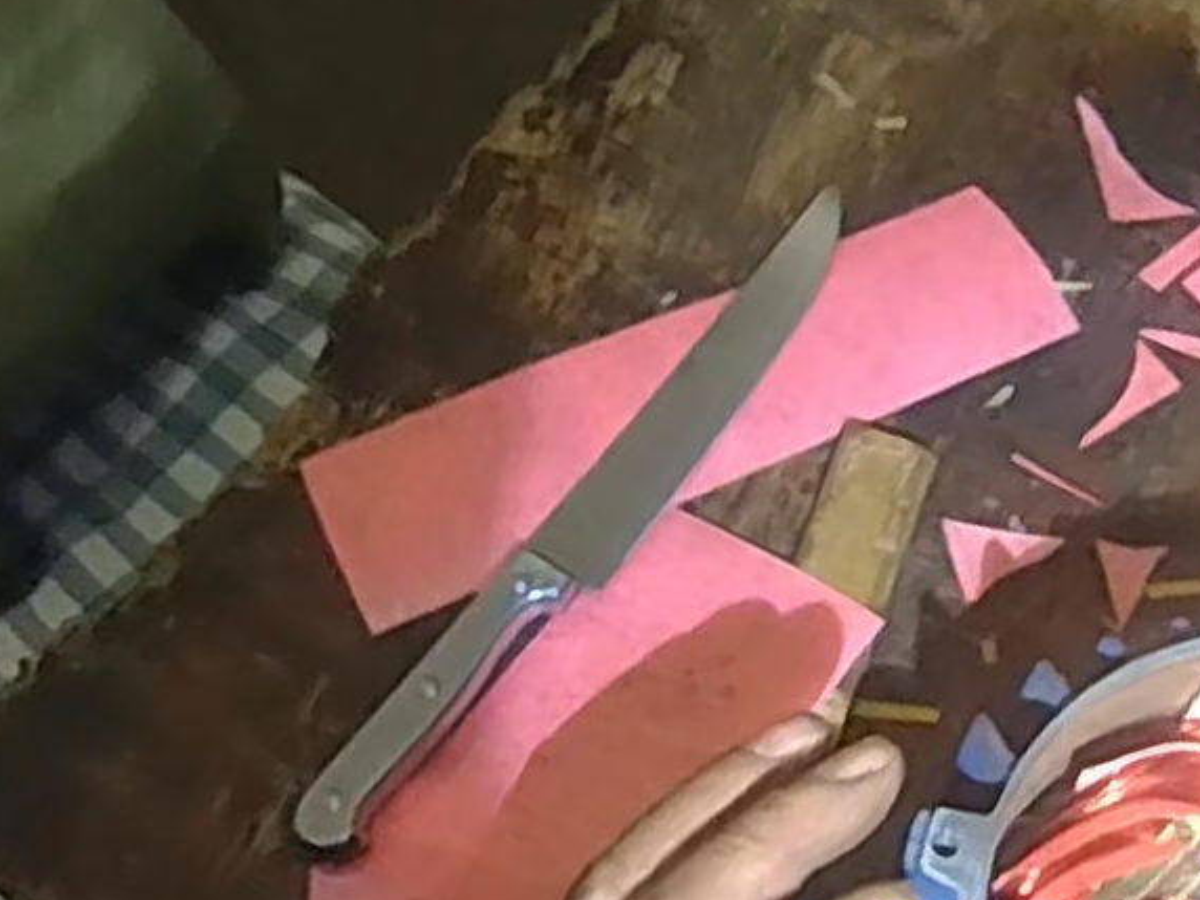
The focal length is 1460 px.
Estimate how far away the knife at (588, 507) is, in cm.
48.7
